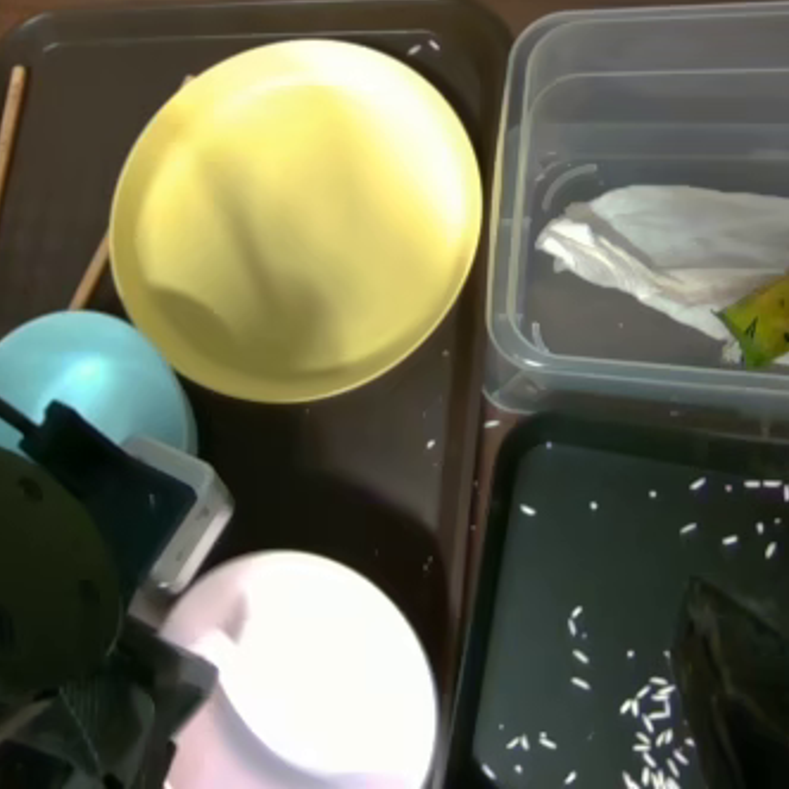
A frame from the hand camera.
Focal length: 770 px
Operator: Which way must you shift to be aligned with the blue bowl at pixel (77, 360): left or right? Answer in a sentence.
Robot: Compared with the jaws, the blue bowl at pixel (77, 360) is off to the left.
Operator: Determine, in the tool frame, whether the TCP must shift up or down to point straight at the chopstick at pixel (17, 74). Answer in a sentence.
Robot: In gripper coordinates, the vertical direction toward the chopstick at pixel (17, 74) is up.
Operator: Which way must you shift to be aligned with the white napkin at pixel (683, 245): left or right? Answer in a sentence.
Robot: Compared with the jaws, the white napkin at pixel (683, 245) is off to the right.
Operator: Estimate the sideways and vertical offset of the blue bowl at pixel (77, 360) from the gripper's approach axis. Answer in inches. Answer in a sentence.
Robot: The sideways and vertical offset from the gripper's axis to the blue bowl at pixel (77, 360) is 4.0 inches left and 3.3 inches down.
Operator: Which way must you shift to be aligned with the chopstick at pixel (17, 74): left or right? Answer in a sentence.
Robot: Compared with the jaws, the chopstick at pixel (17, 74) is off to the left.
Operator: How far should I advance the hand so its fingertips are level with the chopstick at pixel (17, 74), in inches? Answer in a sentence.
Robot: The approach-axis offset between the TCP and the chopstick at pixel (17, 74) is 15.9 inches.
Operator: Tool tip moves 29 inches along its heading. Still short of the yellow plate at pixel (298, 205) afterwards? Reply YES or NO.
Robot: NO.
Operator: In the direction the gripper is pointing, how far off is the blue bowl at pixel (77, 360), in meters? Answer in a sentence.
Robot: Only counting the approach direction, the blue bowl at pixel (77, 360) is forward of the fingertip plane by 0.265 meters.
